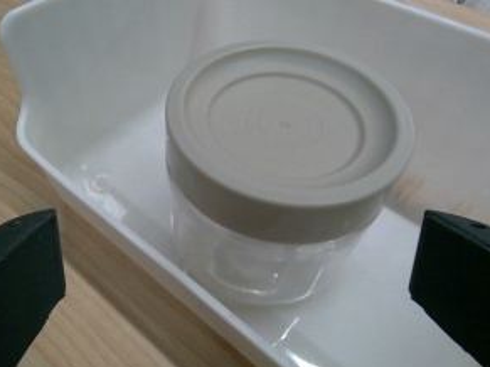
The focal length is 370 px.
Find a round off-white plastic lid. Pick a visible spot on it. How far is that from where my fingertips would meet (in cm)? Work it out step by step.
Where the fingertips would meet: at (232, 223), depth ≈ 11.2 cm
Round off-white plastic lid: at (292, 133), depth ≈ 12.0 cm
Forward = object depth - fingertip depth = 12.0 - 11.2 = 0.8 cm
Right of the fingertips ≈ 2.0 cm
Down from the fingertips ≈ -2.9 cm
Total distance = √(forward² + right² + down²) = √(0.8² + 2.0² + (-2.9)²) = 3.6 cm
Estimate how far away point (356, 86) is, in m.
0.130
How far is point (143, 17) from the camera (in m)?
0.200
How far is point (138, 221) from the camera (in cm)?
19.8
